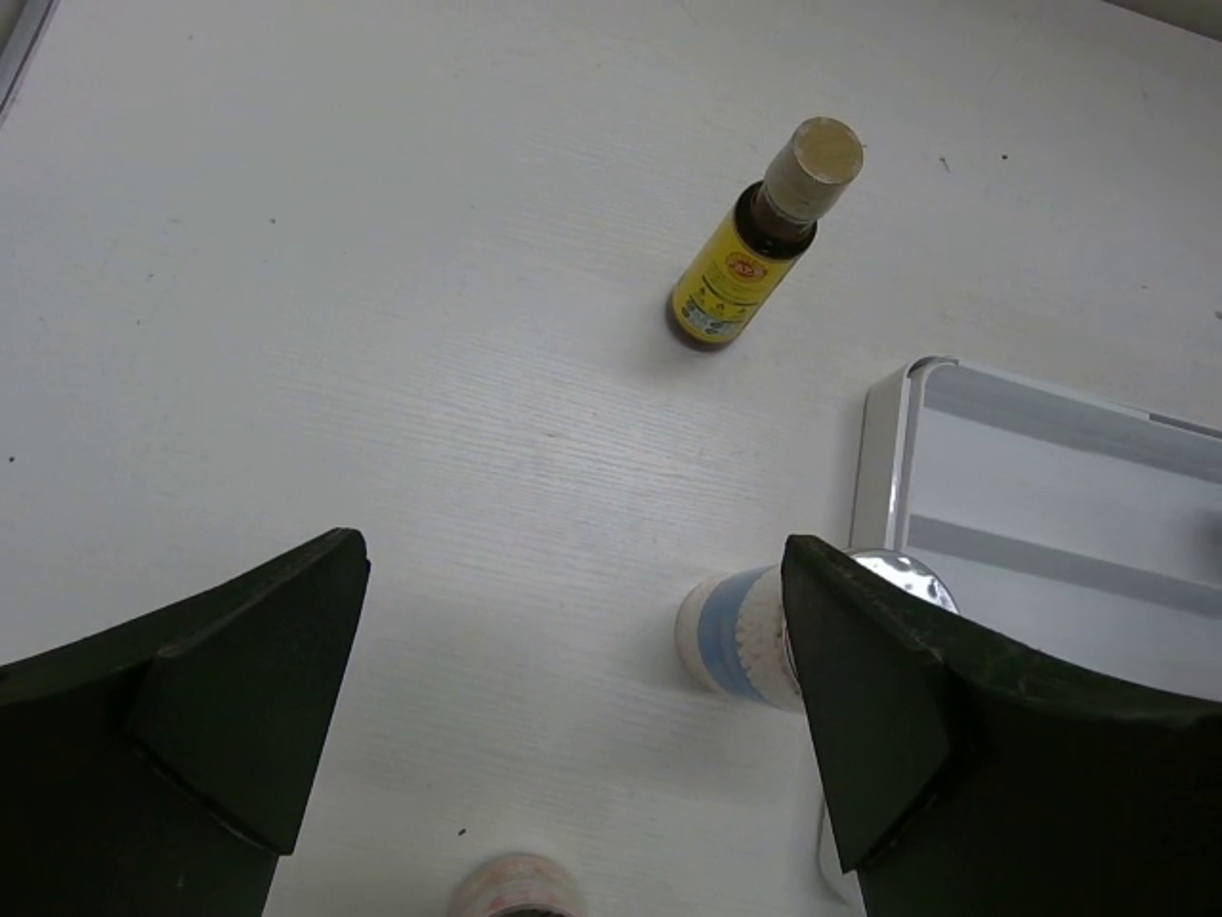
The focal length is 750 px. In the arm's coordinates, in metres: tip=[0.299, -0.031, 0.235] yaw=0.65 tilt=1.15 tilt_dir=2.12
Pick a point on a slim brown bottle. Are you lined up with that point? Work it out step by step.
Slim brown bottle: pixel (770, 228)
Going straight down, the gripper lands at: (493, 614)
Gap right in the image ≈ 0.098 m
Gap up in the image ≈ 0.148 m
Image right, in the arm's axes = (cos(yaw), sin(yaw)) = (cos(0.65), sin(0.65)) = (0.796, 0.605)
Image up, in the arm's axes = (-sin(yaw), cos(yaw)) = (-0.605, 0.796)
Move = gap right * image right + gap up * image up = 0.098 * (0.796, 0.605) + 0.148 * (-0.605, 0.796) = (-0.012, 0.177) m
Goal = tip + move = (0.299, -0.031) + (-0.012, 0.177) = (0.287, 0.146) m
Distance to move = sqrt((-0.012)^2 + 0.177^2) = 0.177 m
Lined up (within 0.02 m)? 0.177 >= 0.02, so no
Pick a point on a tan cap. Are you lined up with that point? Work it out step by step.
Tan cap: pixel (808, 176)
Going straight down, the gripper lands at: (493, 614)
Gap right in the image ≈ 0.096 m
Gap up in the image ≈ 0.147 m
Image right, in the arm's axes = (cos(yaw), sin(yaw)) = (cos(0.65), sin(0.65)) = (0.796, 0.605)
Image up, in the arm's axes = (-sin(yaw), cos(yaw)) = (-0.605, 0.796)
Move = gap right * image right + gap up * image up = 0.096 * (0.796, 0.605) + 0.147 * (-0.605, 0.796) = (-0.013, 0.175) m
Goal = tip + move = (0.299, -0.031) + (-0.013, 0.175) = (0.286, 0.144) m
Distance to move = sqrt((-0.013)^2 + 0.175^2) = 0.175 m
Lined up (within 0.02 m)? 0.175 >= 0.02, so no
